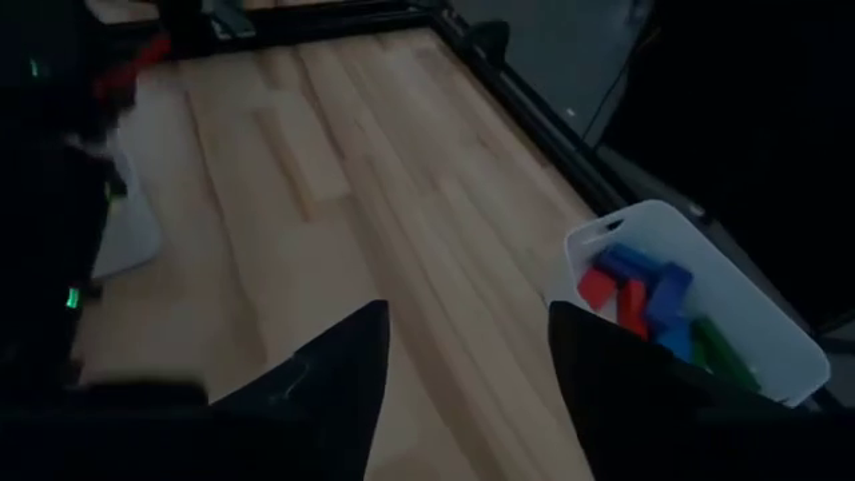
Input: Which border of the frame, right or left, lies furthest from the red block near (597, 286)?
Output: left
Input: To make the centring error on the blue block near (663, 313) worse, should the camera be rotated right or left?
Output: left
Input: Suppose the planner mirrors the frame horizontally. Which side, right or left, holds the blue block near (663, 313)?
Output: left
